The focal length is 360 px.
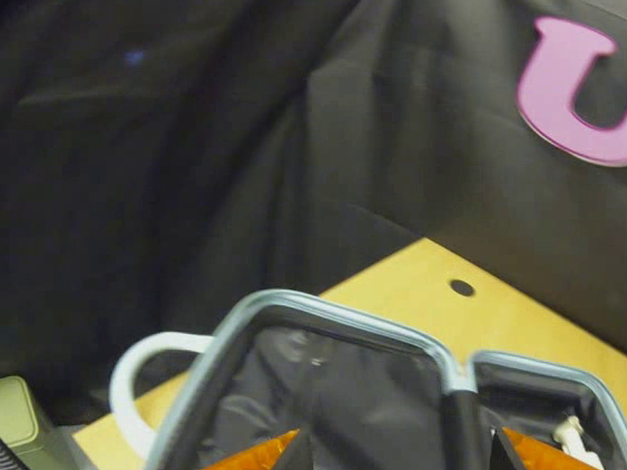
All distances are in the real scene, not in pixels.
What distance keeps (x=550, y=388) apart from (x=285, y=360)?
0.306 metres

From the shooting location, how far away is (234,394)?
27.9cm

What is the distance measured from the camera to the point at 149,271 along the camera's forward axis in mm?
717

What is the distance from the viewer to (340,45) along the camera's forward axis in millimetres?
706

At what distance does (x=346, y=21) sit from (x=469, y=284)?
717 millimetres

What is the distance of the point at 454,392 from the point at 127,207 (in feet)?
2.075

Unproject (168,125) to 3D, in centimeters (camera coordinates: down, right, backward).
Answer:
(-22.9, -27.2, -58.5)

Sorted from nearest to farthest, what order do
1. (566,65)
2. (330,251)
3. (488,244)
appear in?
(566,65) < (488,244) < (330,251)

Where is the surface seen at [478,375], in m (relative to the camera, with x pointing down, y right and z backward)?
(0.167, 0.168, -0.316)

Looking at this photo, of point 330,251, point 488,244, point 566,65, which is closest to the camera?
point 566,65

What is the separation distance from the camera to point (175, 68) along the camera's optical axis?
51.7 centimetres

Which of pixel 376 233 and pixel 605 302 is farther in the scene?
pixel 376 233

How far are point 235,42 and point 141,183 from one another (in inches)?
12.96

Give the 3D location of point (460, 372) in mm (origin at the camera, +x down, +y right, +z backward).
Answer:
(150, 138, -297)

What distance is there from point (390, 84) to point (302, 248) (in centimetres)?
50.2

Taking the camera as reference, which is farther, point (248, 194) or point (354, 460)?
point (248, 194)

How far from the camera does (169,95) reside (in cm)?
54.7

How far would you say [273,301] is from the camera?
0.358 metres

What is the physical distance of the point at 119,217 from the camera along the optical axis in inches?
23.96

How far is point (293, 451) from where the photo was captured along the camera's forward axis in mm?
110

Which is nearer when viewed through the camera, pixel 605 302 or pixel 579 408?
pixel 579 408

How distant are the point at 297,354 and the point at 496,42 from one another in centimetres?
70.5

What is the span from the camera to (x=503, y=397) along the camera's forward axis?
31.8 cm
